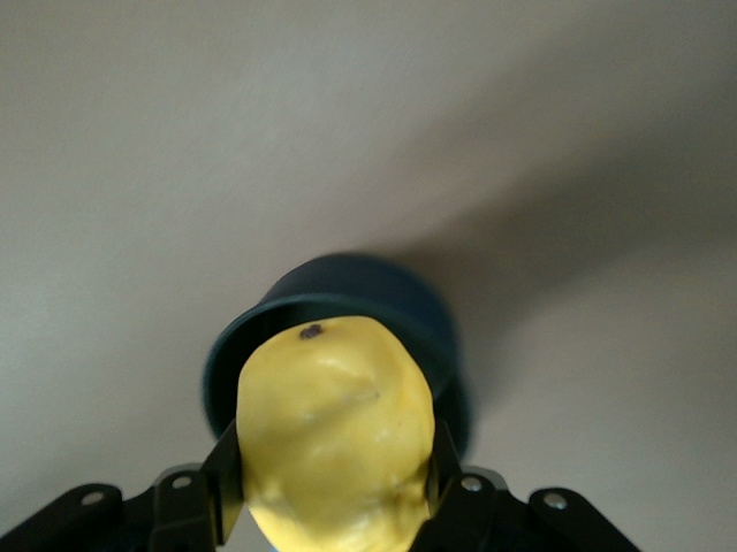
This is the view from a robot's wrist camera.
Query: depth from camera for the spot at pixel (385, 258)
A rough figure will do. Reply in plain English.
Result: Around 319 millimetres.
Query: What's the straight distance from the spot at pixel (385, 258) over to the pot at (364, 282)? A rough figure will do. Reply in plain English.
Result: Best guess: 53 millimetres.
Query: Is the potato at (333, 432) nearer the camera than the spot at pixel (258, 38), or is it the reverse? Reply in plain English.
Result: The potato at (333, 432), it seems.
